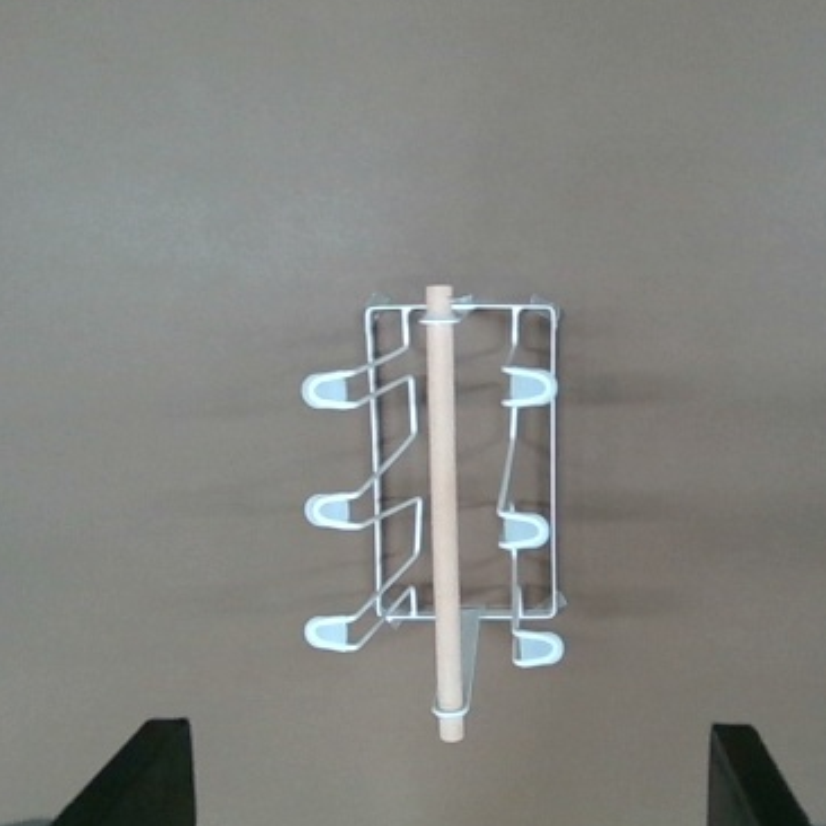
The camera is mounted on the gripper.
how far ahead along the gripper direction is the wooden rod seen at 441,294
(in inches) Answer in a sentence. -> The fingertips would draw even with the wooden rod seen at 441,294 after a forward move of 11.3 inches.
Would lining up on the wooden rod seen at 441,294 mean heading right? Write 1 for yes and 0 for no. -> 0
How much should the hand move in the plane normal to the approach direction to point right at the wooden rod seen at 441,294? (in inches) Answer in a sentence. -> The in-plane displacement from the gripper axis to the wooden rod seen at 441,294 amounts to 0.9 inches to the left and 4.5 inches up.
